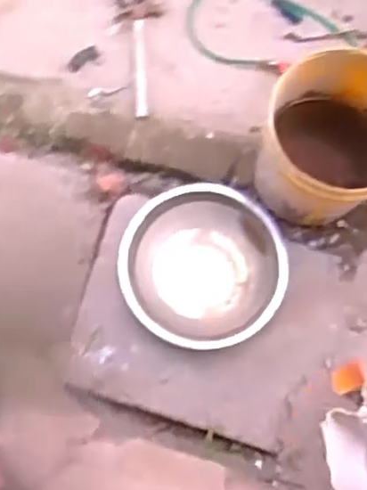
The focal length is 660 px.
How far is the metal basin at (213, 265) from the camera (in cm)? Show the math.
Opposite edges: (115, 267), (290, 269)
Real size ≈ 41.6 cm
Size in pixels = √((290 − 115)² + (269 − 267)²) = 175 px
Depth = focal length × real size / size in pixels = 660 × 41.6 / 175 = 156.9 cm
